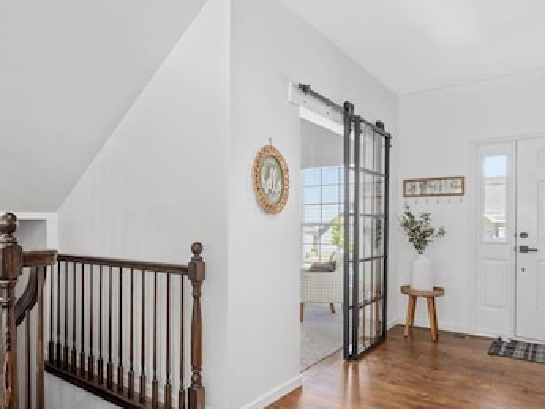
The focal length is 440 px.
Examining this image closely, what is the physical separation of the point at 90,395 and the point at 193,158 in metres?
1.93

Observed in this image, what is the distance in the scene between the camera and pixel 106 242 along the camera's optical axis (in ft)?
10.3

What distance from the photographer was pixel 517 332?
16.4ft

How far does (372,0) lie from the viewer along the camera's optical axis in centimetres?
337

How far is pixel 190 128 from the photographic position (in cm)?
273

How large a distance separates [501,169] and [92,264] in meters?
4.31

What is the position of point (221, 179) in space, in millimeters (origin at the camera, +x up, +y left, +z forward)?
(146, 315, 2578)

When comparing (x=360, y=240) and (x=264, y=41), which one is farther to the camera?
(x=360, y=240)

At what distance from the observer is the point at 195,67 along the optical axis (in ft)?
8.96

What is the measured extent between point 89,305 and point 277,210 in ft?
5.44

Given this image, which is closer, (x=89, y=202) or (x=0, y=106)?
(x=0, y=106)

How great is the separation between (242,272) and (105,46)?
159cm

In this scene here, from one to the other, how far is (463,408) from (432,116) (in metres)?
3.38

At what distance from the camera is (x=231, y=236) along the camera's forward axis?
2.57 metres

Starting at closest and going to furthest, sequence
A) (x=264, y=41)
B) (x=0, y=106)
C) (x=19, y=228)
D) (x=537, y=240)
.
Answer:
(x=0, y=106) < (x=264, y=41) < (x=19, y=228) < (x=537, y=240)

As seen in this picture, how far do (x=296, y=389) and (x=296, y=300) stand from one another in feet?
2.10

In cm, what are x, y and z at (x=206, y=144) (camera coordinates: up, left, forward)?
(36, 42, 265)

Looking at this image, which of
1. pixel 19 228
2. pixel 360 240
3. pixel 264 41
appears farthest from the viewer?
pixel 360 240

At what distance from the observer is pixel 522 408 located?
317cm

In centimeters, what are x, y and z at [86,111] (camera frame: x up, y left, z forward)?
(63, 127, 281)

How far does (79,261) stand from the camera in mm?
3057

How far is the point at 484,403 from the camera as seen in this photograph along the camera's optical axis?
10.5 feet

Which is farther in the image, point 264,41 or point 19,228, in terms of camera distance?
point 19,228
